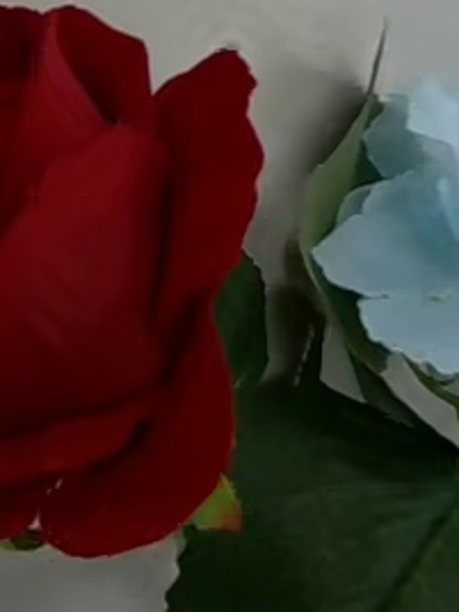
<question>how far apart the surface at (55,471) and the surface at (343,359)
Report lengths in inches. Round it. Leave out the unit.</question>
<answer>5</answer>
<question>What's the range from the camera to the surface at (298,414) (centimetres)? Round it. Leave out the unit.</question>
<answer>20</answer>
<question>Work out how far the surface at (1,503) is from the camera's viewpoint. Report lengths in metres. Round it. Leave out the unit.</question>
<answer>0.13</answer>
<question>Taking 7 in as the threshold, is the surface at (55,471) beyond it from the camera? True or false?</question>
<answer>False</answer>
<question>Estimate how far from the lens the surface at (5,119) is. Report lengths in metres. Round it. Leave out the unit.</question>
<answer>0.12</answer>
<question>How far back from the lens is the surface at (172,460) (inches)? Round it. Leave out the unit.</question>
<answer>5</answer>
